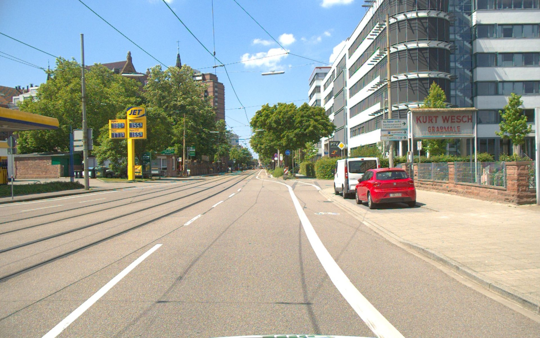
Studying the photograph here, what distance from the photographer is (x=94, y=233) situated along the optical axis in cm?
1107

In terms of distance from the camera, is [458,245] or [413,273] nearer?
[413,273]

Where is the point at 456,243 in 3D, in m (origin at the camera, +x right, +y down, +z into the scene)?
(3.52, 1.42, 8.77)

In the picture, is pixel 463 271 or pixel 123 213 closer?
pixel 463 271

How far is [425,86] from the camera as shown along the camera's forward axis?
4883cm

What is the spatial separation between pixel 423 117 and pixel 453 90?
2755 centimetres

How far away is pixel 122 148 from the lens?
183 ft

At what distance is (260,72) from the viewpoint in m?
33.8

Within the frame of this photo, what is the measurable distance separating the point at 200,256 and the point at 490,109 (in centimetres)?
5174

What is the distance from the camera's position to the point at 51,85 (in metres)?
72.2

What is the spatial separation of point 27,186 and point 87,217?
20072 millimetres

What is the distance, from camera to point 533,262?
6.78 meters

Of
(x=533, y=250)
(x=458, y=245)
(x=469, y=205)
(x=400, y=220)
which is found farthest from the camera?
(x=469, y=205)

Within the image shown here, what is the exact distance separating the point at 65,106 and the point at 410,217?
223ft

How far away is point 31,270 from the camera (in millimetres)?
7094

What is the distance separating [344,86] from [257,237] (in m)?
69.3

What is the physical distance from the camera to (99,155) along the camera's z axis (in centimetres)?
5813

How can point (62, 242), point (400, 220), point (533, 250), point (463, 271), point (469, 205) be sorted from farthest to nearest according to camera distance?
point (469, 205), point (400, 220), point (62, 242), point (533, 250), point (463, 271)

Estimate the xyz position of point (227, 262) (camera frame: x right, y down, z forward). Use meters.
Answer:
(-0.76, 1.49, 7.35)

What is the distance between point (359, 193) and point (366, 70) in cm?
4622

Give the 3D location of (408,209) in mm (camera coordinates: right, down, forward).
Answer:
(4723, 1437, 15982)

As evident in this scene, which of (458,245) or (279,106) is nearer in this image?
(458,245)

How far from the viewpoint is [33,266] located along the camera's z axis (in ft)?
23.9
